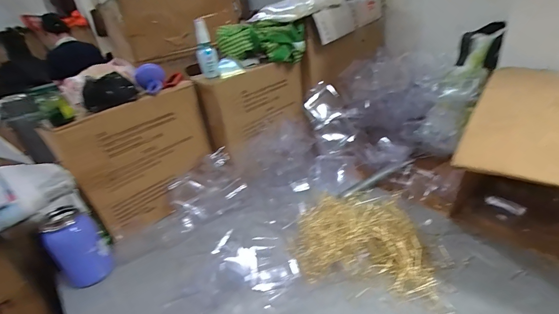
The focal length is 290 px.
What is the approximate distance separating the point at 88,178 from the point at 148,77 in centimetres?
23.5

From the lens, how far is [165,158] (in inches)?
25.87

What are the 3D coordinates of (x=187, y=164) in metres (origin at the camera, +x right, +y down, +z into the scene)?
(-0.217, 0.017, 0.693)

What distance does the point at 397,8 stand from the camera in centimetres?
87.0

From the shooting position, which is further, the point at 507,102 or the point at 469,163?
the point at 507,102

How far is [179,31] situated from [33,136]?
0.537 meters

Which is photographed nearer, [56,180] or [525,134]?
[525,134]

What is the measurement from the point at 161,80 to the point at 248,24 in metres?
0.266

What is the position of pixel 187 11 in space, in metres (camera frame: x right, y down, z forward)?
(-0.266, -0.420, 0.841)

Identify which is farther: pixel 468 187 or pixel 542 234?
pixel 468 187

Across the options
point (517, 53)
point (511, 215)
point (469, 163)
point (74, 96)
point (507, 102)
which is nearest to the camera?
point (469, 163)

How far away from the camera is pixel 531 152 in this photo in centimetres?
38.5

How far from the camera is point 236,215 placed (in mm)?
659

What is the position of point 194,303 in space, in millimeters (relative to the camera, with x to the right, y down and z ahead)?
(-137, 238, 472)

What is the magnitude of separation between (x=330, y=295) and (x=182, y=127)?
1.533ft

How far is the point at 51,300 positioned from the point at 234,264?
441 millimetres

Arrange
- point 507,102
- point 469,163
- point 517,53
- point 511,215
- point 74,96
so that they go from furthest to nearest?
1. point 74,96
2. point 517,53
3. point 511,215
4. point 507,102
5. point 469,163

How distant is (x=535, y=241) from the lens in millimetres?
493

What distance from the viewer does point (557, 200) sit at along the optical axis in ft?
1.659

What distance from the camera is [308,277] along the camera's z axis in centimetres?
46.8

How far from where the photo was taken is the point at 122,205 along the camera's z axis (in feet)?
2.042

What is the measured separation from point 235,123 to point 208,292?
0.386 metres

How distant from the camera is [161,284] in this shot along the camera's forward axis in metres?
0.517
